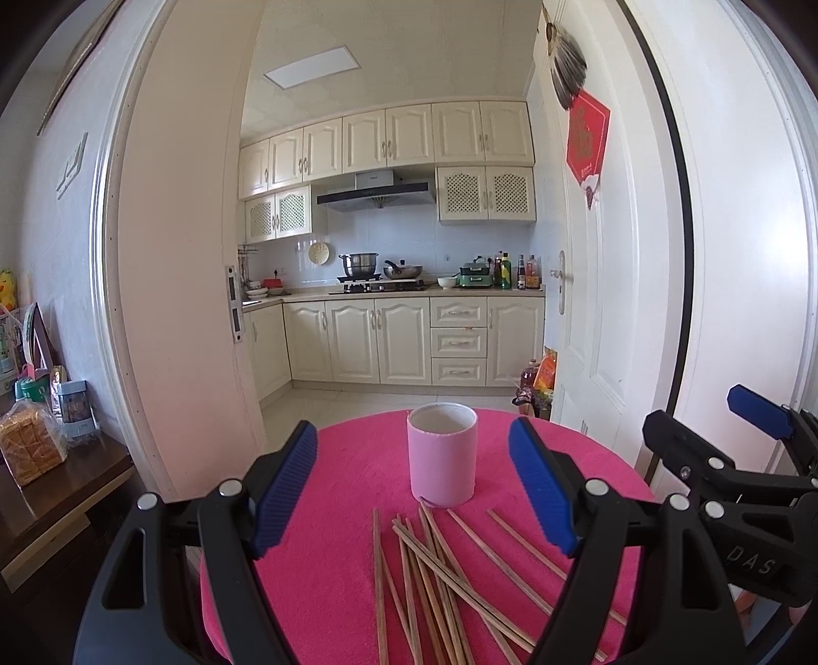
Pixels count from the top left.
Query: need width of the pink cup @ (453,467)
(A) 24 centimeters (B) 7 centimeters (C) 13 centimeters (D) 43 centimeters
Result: (B) 7 centimeters
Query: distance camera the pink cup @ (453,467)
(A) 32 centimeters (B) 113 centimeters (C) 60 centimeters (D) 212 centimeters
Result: (A) 32 centimeters
